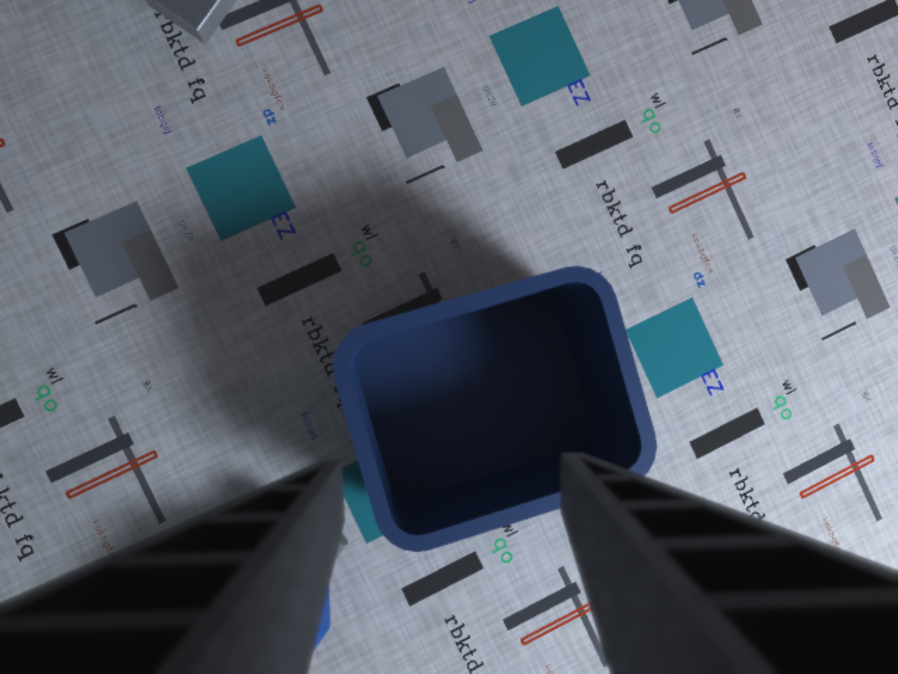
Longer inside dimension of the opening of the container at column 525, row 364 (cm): 12.2 cm
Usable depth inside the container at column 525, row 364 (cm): 8.1 cm
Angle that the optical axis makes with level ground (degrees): 84°
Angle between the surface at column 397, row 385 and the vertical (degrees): 90°
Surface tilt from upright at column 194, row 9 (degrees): 90°
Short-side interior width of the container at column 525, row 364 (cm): 9.3 cm
